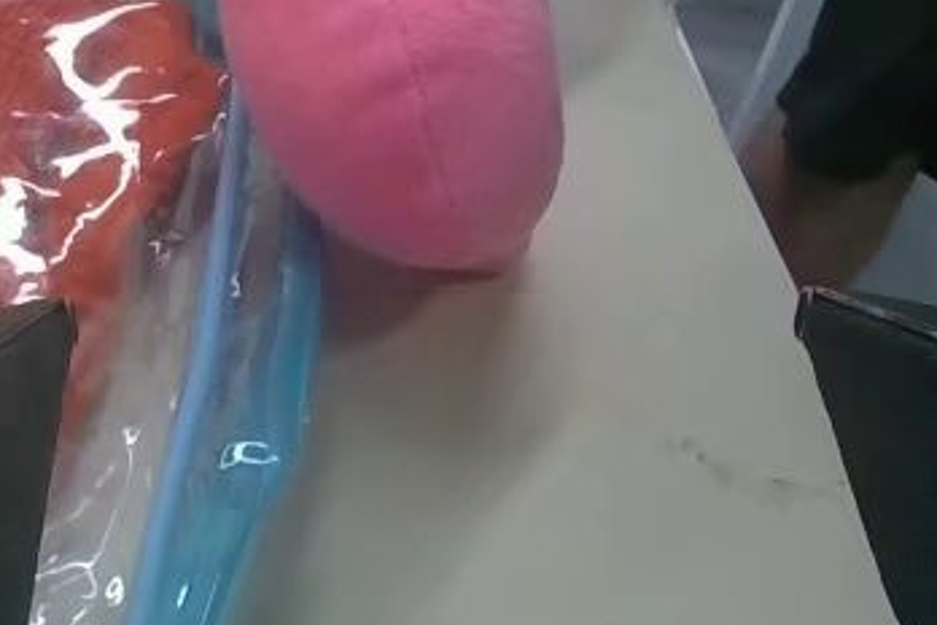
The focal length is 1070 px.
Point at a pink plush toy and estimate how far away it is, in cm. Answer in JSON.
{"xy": [389, 33], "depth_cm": 17.3}
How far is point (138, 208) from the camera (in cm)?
19.7
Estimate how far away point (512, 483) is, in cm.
18.4
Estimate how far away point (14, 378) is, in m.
0.083
